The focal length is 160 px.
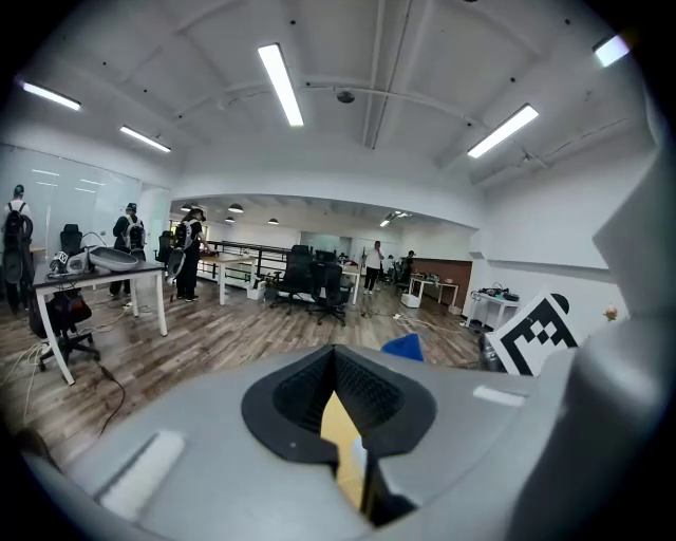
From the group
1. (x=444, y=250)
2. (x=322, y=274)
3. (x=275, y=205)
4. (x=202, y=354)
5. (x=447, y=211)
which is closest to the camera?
(x=202, y=354)

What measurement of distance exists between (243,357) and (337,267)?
146.1 cm

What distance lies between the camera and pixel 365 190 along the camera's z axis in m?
2.939

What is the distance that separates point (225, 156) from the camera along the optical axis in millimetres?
3022

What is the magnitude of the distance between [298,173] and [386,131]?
74.76 inches

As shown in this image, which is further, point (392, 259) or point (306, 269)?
point (392, 259)

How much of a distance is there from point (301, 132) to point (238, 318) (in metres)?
3.841

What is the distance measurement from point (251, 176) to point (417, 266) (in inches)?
237.72

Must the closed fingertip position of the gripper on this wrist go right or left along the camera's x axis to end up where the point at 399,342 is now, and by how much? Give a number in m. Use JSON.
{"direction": "right", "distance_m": 0.075}

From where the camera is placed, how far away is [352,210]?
5.021 meters

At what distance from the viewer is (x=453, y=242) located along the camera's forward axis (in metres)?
4.126

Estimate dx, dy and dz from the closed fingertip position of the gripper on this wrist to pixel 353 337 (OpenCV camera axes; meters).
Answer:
(0.271, 0.887, 1.914)

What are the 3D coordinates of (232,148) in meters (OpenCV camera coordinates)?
(-2.423, -2.909, 2.977)

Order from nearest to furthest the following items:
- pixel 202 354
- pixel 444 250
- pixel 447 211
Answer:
pixel 202 354, pixel 447 211, pixel 444 250

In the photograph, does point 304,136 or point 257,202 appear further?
point 257,202

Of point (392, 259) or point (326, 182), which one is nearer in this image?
point (326, 182)

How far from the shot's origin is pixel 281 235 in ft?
17.417

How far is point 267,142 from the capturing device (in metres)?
2.920

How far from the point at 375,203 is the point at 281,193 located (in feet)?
6.280

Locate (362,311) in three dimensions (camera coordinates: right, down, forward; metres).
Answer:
(0.612, 0.882, 3.123)

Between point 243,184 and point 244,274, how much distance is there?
6.946ft

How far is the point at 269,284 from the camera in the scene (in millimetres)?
2945

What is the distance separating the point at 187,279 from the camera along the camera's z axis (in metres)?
2.112

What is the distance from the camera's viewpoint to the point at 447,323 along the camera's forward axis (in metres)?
2.794

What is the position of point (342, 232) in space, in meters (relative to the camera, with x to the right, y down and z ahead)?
(0.340, -1.145, 5.188)

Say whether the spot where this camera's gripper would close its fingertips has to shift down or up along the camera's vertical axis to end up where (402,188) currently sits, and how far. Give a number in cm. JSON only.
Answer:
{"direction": "up", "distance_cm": 165.6}

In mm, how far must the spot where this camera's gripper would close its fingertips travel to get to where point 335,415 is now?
338
